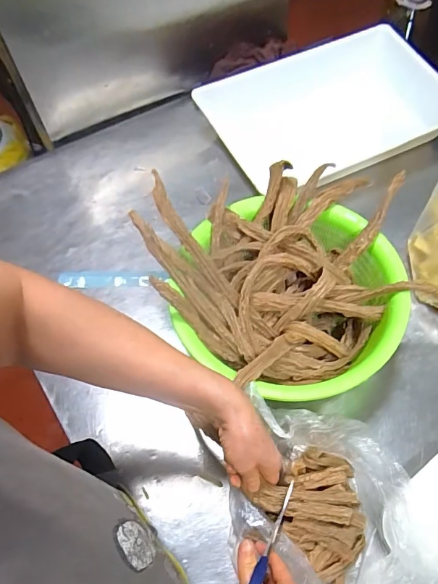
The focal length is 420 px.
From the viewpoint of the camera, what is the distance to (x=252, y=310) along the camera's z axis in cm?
52.5

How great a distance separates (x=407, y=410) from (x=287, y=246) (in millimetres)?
269

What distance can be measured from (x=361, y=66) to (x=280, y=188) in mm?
431

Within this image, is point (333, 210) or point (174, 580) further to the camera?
point (333, 210)

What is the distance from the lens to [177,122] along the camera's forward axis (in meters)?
0.852

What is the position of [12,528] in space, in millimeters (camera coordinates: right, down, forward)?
(-89, 102, 168)

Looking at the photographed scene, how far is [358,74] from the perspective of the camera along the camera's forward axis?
0.878 meters

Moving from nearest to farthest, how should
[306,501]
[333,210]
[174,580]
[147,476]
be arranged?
[174,580] < [306,501] < [147,476] < [333,210]

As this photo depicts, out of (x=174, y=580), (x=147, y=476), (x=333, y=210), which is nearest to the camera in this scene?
(x=174, y=580)

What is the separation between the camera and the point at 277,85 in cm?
85.9

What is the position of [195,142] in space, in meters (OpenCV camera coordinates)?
(-0.032, -0.238, 0.839)

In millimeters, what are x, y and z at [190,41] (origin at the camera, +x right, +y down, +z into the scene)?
(-37, -413, 903)

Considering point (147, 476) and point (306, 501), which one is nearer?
point (306, 501)

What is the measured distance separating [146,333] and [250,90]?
60.8cm

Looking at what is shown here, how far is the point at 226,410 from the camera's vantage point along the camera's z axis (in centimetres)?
36.8

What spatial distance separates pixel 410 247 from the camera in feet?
2.087

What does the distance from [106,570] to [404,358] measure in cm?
49.2

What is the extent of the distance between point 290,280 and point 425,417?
0.259 metres

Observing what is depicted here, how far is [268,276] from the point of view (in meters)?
0.545

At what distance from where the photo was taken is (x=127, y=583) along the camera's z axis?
196 millimetres

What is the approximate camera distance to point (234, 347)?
1.659 ft

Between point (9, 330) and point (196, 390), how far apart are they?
0.148 meters

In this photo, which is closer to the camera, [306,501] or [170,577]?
[170,577]
